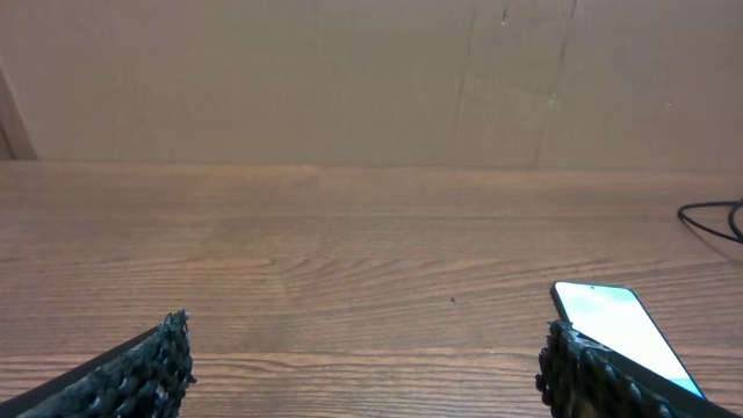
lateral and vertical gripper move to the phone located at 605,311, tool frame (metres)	0.21 to the right, then 0.15 down
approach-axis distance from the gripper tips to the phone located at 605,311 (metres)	0.19
